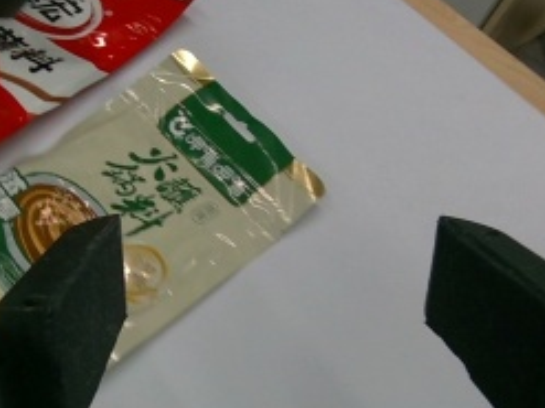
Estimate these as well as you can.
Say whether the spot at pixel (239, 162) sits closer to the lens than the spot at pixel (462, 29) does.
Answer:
Yes.
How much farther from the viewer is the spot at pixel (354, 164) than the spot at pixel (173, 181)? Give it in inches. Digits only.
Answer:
2.3
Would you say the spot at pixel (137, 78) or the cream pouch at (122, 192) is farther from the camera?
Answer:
spot at pixel (137, 78)
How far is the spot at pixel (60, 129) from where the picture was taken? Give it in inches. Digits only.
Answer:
10.5
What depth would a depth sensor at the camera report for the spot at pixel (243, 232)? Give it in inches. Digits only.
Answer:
10.2
